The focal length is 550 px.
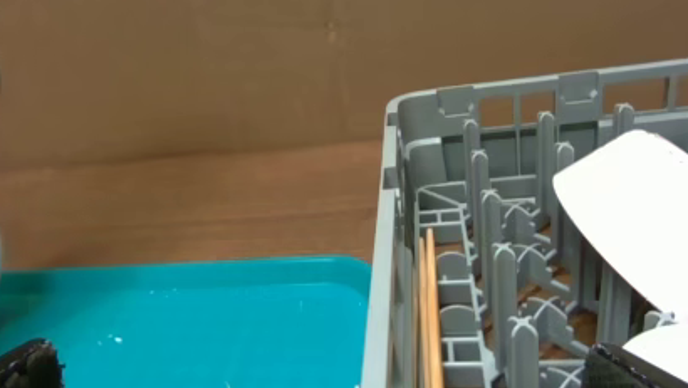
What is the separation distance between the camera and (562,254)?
0.379 metres

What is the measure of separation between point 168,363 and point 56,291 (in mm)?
162

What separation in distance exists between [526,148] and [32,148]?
0.638m

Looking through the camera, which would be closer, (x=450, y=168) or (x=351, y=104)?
(x=450, y=168)

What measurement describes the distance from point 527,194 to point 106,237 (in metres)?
0.397

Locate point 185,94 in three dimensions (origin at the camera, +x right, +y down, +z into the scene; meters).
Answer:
(-0.192, -0.120, 0.646)

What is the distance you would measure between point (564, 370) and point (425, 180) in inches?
8.68

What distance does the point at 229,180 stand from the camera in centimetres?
59.9

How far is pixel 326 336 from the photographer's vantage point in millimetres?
360

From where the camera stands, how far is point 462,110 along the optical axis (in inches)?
17.68

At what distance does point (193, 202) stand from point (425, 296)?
31.4cm

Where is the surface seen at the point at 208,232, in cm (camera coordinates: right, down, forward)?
(-12.7, 3.6, 50.9)

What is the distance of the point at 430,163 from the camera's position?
1.539ft

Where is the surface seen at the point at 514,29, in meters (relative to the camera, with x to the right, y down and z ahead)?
(0.173, -0.168, 0.554)

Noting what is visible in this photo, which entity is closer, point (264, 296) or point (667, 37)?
point (264, 296)

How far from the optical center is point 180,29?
60.5cm

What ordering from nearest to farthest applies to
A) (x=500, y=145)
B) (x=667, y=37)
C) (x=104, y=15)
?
(x=500, y=145) < (x=667, y=37) < (x=104, y=15)

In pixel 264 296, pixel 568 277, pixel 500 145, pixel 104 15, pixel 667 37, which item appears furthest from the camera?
pixel 104 15

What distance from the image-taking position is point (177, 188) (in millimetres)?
603

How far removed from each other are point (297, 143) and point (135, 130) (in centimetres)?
21.4

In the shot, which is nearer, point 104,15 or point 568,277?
point 568,277

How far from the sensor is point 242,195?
1.854 feet

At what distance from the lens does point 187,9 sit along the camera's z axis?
0.592 m
